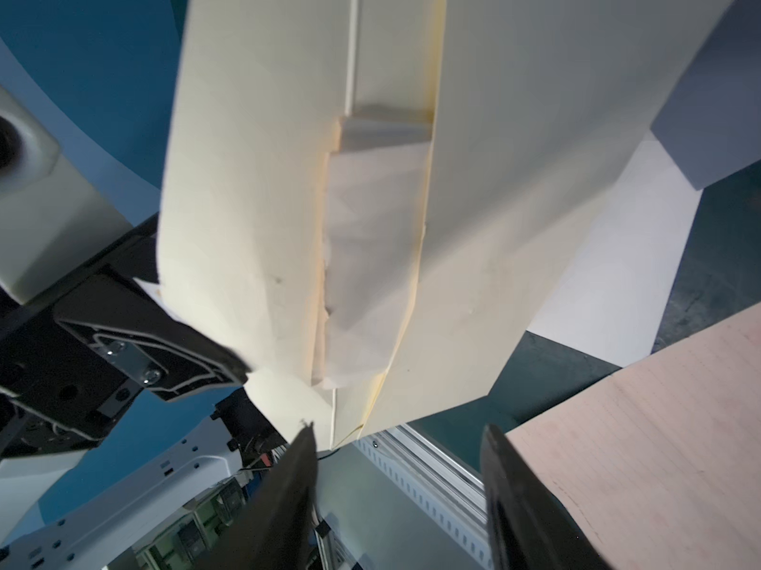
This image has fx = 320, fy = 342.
- How far are the gripper fingertips from the paper seen at (603,309) in millimeters? Number only.
= 170
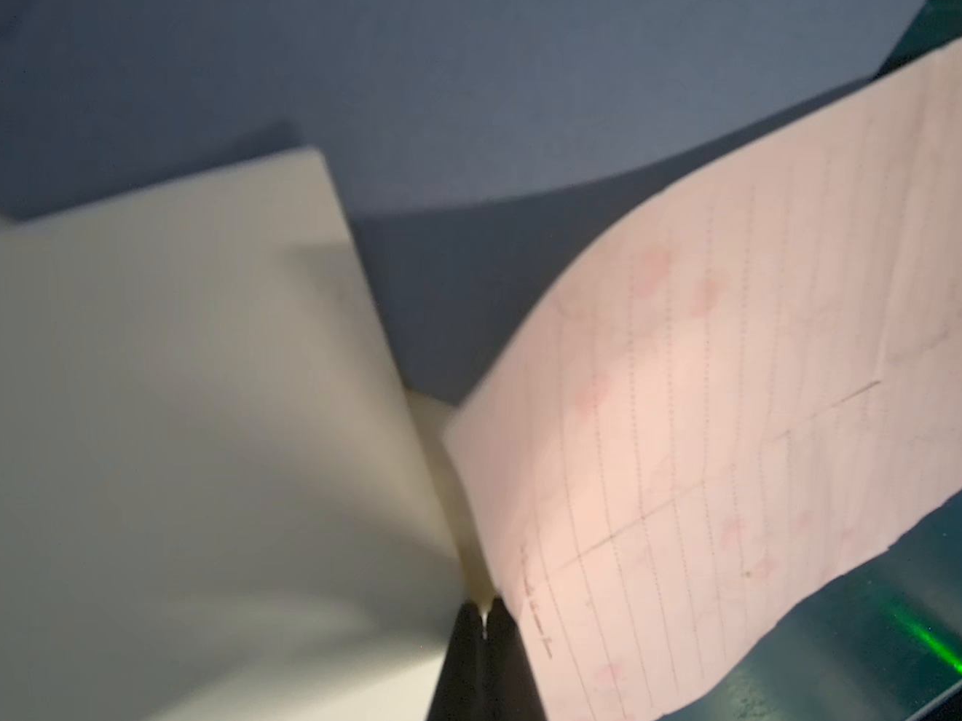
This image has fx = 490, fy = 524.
- How far are the gripper fingertips from the paper seen at (738,398) in millimeters? Number only.
= 64
